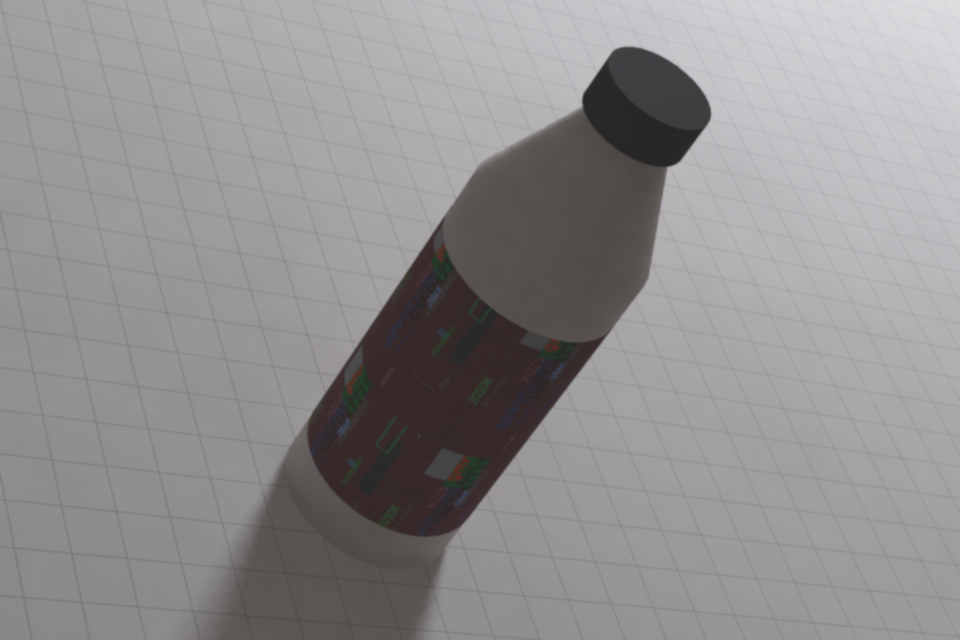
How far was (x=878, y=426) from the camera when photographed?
0.84 m

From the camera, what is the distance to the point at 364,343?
64.6cm

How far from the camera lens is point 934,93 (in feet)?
3.45

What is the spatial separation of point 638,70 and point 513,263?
5.8cm

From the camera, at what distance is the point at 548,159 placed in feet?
1.95

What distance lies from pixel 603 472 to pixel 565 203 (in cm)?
17.1

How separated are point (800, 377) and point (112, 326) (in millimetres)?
272

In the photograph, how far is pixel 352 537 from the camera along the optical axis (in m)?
0.66

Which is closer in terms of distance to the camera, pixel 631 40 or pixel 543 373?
pixel 543 373

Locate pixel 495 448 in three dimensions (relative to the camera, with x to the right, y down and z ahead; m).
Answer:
(0.004, 0.035, 0.637)

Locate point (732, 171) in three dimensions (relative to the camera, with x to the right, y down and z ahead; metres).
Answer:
(0.098, -0.058, 0.916)

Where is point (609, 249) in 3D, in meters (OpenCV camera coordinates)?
(0.033, -0.018, 0.597)

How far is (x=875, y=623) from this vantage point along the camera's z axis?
75.9 cm

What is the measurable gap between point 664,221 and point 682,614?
19.6 cm

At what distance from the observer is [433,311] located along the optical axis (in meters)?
0.62

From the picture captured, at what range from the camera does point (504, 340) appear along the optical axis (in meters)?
0.61

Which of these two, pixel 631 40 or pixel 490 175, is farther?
pixel 631 40

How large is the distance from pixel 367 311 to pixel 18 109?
0.12 meters

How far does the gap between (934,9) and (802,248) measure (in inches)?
10.33

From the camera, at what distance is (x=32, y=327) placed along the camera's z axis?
2.171 ft

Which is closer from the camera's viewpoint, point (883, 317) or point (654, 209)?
point (654, 209)
